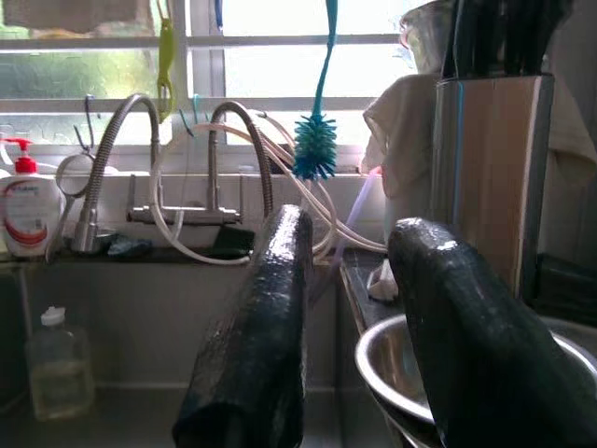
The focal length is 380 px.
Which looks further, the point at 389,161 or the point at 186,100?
the point at 186,100

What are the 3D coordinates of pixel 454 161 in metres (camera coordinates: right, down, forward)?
(0.159, -0.056, 0.382)

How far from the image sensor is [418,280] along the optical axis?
7.9cm

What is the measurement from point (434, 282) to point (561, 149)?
1.655 feet

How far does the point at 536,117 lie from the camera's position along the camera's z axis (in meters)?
0.358

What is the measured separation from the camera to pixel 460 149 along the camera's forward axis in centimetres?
37.8

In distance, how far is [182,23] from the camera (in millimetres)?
615

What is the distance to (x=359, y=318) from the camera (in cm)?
36.4

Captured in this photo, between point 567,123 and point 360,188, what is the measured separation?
28.0cm

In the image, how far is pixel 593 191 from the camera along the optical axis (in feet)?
1.987

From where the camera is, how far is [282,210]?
0.096m

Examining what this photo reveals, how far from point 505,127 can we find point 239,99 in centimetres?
42.8

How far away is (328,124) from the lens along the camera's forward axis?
482 mm

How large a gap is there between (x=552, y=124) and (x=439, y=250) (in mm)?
497

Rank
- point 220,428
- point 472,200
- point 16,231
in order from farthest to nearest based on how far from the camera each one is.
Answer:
point 16,231 > point 472,200 > point 220,428

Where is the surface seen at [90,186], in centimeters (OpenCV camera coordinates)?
(-24.2, -3.5, 43.5)

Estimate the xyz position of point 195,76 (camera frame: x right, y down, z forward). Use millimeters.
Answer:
(-192, -260, 696)

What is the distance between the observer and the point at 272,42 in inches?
24.95

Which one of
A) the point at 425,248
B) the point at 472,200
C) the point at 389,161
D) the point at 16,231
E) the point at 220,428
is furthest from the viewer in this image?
the point at 16,231

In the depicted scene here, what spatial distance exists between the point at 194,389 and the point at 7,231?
0.701m

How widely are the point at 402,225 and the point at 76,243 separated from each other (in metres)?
0.426

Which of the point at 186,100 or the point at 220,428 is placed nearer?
the point at 220,428

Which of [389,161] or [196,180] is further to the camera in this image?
[196,180]
